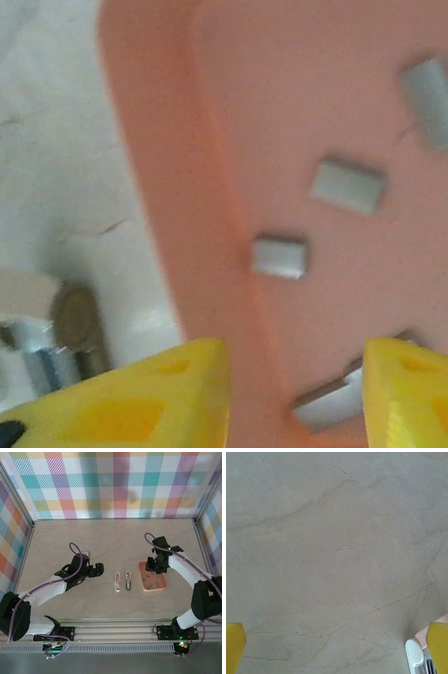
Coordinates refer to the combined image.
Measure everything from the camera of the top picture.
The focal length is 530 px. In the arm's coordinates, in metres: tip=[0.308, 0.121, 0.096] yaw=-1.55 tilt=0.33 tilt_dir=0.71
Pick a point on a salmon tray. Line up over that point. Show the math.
Salmon tray: at (151, 165)
Spot straight below the gripper: (346, 223)
Gap right in the picture ≈ -0.050 m
Gap up in the picture ≈ 0.025 m
Picture right, in the arm's axes = (cos(yaw), sin(yaw)) = (cos(-1.55), sin(-1.55)) = (0.021, -1.000)
Picture up, in the arm's axes = (-sin(yaw), cos(yaw)) = (1.000, 0.021)
Move = gap right · picture right + gap up · picture up = -0.050 · (0.021, -1.000) + 0.025 · (1.000, 0.021) = (0.024, 0.051) m
Target = tip + move = (0.308, 0.121) + (0.024, 0.051) = (0.332, 0.172) m
Distance to move = √(0.024² + 0.051²) = 0.056 m
Lined up before the move (within 0.02 m)? 0.056 ≥ 0.02, so no
